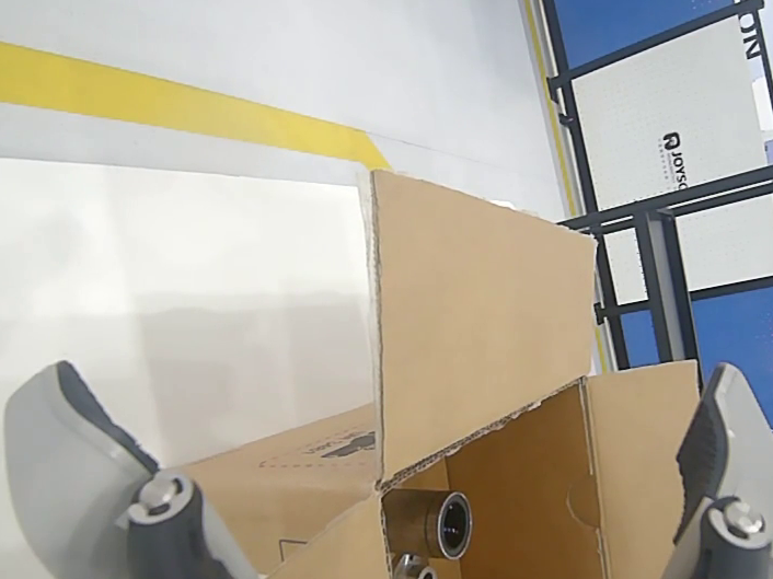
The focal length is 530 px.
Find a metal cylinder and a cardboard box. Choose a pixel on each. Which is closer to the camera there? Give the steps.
Metal cylinder: at (427, 522), depth ≈ 39.0 cm
Cardboard box: at (491, 402), depth ≈ 27.5 cm
Comparison: 27.5 < 39.0
Answer: cardboard box
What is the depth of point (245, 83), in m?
1.173
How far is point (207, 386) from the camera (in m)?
0.325
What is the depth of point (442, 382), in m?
0.230
